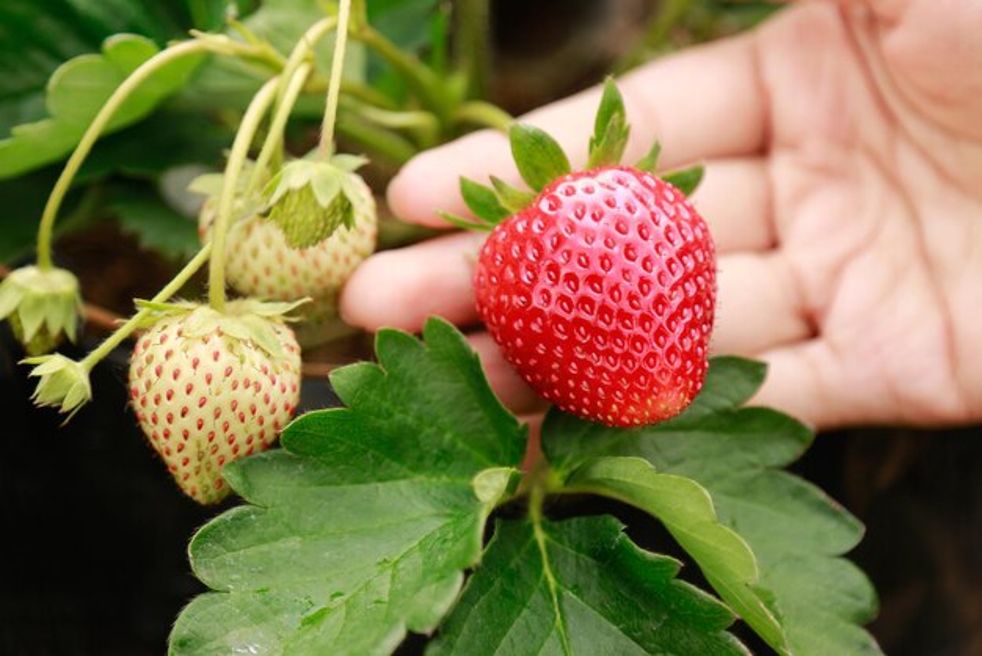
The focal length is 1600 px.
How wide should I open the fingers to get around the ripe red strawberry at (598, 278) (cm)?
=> 4.0
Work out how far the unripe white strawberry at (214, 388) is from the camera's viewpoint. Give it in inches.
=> 10.1
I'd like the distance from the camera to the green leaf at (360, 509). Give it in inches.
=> 10.4
